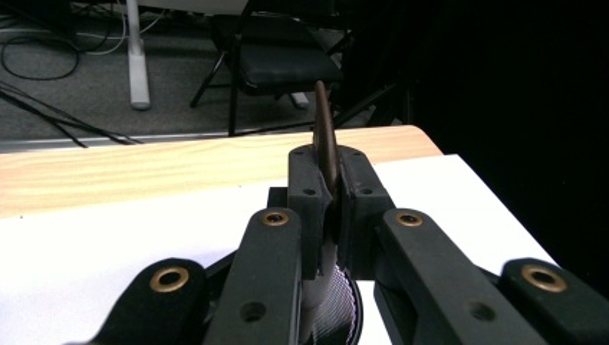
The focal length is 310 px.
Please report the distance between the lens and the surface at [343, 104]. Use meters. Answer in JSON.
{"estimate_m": 1.55}

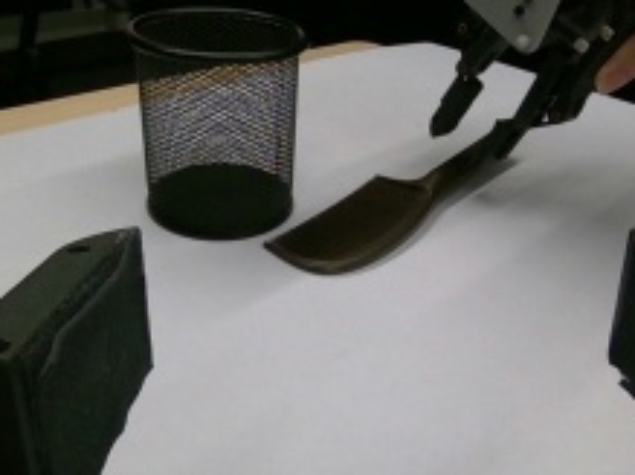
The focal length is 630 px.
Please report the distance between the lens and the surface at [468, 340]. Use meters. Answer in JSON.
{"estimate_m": 0.28}

